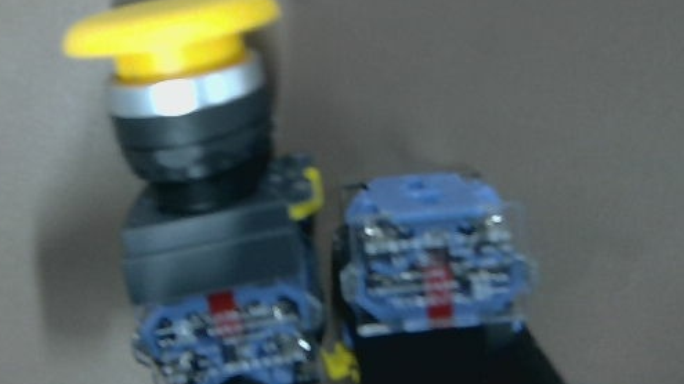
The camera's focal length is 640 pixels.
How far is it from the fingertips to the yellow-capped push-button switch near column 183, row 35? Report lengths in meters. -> about 0.090 m
